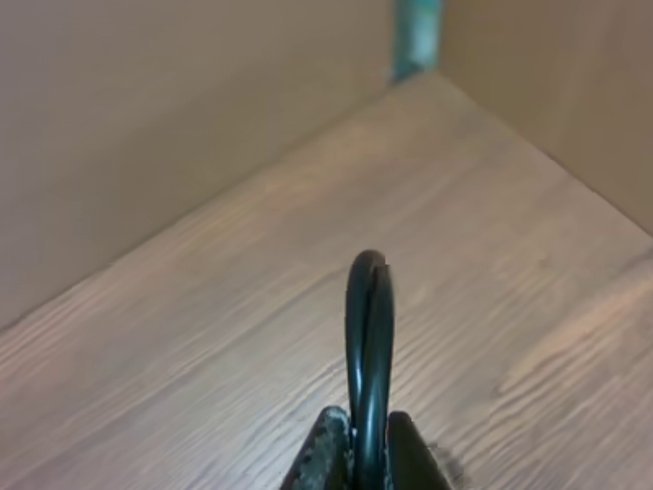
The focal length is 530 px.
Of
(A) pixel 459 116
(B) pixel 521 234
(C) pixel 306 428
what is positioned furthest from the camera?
(A) pixel 459 116

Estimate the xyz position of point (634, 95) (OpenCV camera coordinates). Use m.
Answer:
(0.301, -0.147, 0.488)

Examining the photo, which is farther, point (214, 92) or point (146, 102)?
point (214, 92)

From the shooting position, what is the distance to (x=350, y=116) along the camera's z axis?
0.704m

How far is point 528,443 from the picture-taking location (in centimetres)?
47.4

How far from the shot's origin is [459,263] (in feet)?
1.888

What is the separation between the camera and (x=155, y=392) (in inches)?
21.35

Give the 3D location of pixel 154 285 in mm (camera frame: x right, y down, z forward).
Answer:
(-188, 44, 605)

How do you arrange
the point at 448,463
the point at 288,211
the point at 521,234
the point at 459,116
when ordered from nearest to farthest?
the point at 448,463 < the point at 521,234 < the point at 288,211 < the point at 459,116

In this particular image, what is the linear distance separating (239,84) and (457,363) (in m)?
0.367

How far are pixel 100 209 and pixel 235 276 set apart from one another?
0.503ft

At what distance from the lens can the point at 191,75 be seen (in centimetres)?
52.6

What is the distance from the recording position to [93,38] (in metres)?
0.447

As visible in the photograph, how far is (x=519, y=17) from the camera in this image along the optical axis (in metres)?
0.556

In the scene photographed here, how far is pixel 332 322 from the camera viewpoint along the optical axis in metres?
0.557

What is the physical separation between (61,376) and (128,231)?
16.4 cm

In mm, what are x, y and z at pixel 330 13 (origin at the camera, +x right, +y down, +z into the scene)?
(5, -252, 578)

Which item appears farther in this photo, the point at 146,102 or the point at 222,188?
the point at 222,188

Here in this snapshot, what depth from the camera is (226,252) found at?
61.6 cm

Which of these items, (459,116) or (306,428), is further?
(459,116)

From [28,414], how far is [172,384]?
0.460ft

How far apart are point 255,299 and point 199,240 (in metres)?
0.105

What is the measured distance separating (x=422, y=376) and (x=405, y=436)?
18.03 inches
